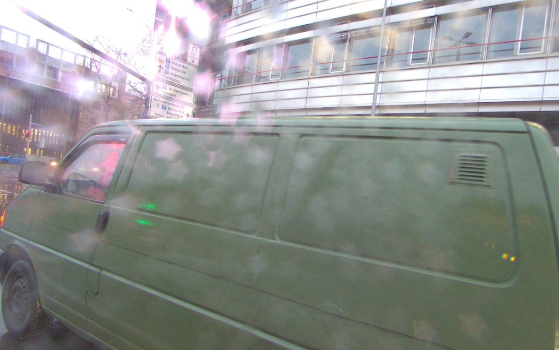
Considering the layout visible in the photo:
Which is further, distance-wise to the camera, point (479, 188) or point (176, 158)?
point (176, 158)

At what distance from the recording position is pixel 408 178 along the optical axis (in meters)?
1.43

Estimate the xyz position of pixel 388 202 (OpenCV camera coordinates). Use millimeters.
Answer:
(405, 99, 1242)

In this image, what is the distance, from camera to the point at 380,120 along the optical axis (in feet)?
5.12

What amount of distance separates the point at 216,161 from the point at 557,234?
60.7 inches

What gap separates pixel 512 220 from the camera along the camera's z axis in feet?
3.59

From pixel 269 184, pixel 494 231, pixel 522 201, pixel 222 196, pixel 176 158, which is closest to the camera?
pixel 494 231

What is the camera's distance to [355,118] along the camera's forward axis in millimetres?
1645

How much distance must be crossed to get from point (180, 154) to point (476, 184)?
161cm

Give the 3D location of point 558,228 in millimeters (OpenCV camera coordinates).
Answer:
(890, 165, 1037)

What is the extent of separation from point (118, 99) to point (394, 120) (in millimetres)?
16208

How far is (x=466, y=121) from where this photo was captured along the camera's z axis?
4.48ft

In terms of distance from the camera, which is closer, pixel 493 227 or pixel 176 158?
pixel 493 227

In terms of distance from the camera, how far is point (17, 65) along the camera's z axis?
60.2 m

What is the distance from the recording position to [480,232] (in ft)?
4.02

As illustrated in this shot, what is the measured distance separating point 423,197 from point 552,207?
41 centimetres

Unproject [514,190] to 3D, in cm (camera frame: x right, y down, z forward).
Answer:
(80, 5, 112)

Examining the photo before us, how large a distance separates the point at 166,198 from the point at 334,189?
109cm

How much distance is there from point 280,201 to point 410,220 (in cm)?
57

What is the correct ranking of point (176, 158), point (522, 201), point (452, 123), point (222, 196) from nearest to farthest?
point (522, 201) → point (452, 123) → point (222, 196) → point (176, 158)

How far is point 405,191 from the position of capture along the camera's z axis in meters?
1.23

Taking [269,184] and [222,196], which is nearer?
[269,184]

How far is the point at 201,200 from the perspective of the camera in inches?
73.2
